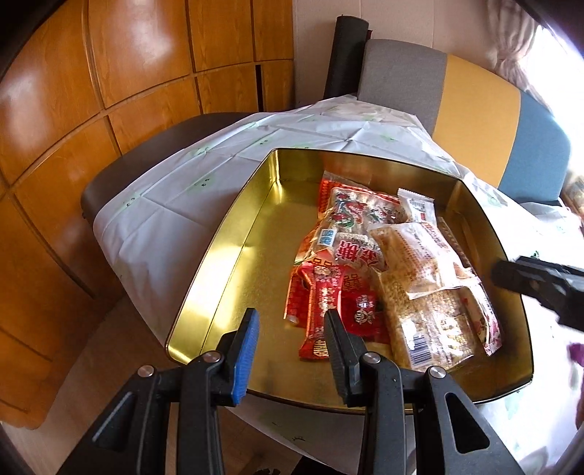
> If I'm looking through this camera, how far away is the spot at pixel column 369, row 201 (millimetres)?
About 253 millimetres.
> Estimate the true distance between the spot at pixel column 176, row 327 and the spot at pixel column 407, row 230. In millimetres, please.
About 196 millimetres.
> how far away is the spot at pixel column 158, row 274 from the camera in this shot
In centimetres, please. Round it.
About 22 centimetres.
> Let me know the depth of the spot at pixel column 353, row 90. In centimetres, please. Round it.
About 84 centimetres.
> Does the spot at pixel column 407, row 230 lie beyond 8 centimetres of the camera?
Yes.
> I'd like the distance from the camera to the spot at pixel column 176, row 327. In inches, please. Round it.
About 5 inches.
